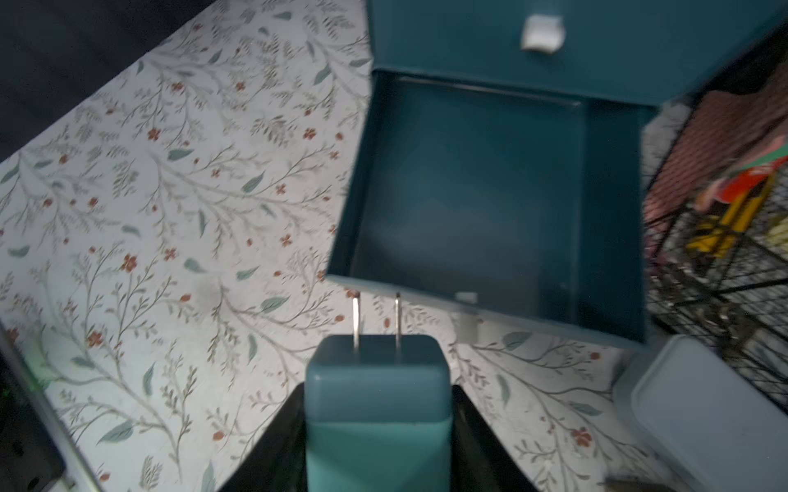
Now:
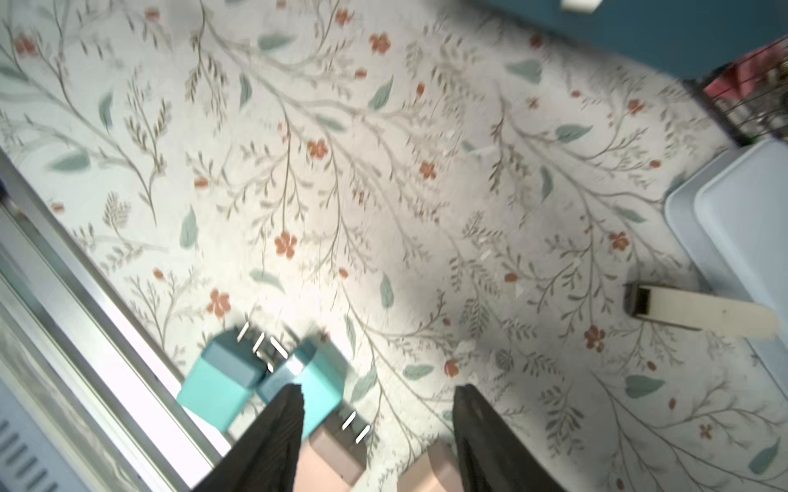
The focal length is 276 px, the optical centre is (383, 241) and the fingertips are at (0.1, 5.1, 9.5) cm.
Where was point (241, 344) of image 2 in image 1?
out of view
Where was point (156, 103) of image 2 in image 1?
[186, 369]
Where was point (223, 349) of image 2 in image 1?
out of view
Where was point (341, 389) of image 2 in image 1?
out of view
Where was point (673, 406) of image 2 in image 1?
out of view
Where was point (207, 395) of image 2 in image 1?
out of view
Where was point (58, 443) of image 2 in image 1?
out of view
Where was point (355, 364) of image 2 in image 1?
out of view
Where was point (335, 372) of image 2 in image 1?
out of view
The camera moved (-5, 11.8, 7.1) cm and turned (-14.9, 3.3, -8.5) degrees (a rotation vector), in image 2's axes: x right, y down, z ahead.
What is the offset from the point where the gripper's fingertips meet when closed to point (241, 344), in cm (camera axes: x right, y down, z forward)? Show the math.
In image 1: out of view, so can't triangulate
Estimated depth ≈ 19.8 cm
Right of the camera ≈ -10.2 cm
Down from the camera ≈ 6.8 cm
From the fingertips = (right, down, depth) − fingertips = (-10.2, 6.8, 19.8) − (0.1, 5.1, 9.5) = (-10.3, 1.7, 10.3) cm
Between the fingers? no
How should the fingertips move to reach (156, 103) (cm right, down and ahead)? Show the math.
In image 1: (186, 369)
Lens distortion: small, but non-square pixels can throw off triangulation
Estimated depth ≈ 21.8 cm
Right of the camera ≈ -17.9 cm
Down from the camera ≈ -10.2 cm
From the fingertips = (right, down, depth) − fingertips = (-17.9, -10.2, 21.8) − (0.1, 5.1, 9.5) = (-18.0, -15.3, 12.3) cm
Between the fingers? no
